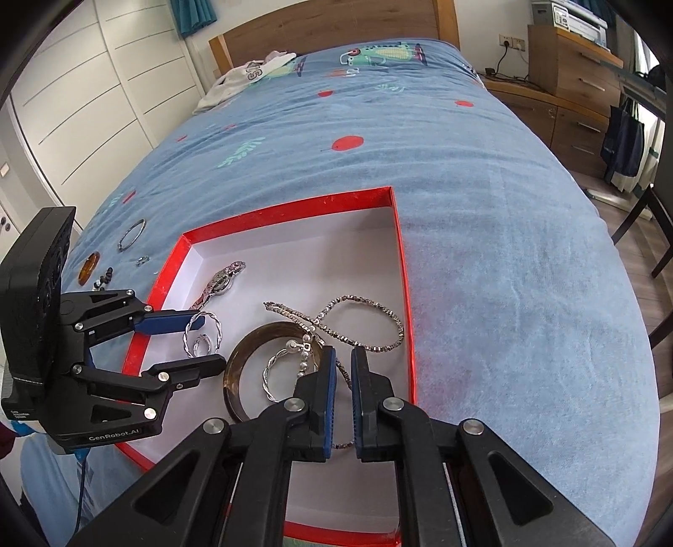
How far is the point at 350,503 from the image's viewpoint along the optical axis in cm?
9.8

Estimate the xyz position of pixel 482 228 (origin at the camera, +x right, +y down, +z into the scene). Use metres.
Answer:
(0.109, -0.045, 0.177)

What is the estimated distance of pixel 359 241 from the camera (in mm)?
196

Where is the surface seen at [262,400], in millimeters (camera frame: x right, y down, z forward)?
(-49, 69, 142)

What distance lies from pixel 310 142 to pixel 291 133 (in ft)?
0.267

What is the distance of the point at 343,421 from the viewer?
0.126 m

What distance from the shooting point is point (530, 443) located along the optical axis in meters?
0.090

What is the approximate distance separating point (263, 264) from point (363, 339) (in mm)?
111

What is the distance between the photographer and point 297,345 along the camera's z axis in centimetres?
15.5

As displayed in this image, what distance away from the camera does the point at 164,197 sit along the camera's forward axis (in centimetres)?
35.9

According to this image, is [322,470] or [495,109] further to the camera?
[495,109]

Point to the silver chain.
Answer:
(358, 320)

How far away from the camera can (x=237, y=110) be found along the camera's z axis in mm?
687

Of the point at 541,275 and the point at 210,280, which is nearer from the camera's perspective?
the point at 541,275

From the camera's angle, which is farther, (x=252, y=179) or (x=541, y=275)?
(x=252, y=179)

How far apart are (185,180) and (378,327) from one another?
434 millimetres

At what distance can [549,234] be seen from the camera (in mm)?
164

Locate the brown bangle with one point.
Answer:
[244,358]

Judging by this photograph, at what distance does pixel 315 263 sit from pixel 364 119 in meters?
0.319
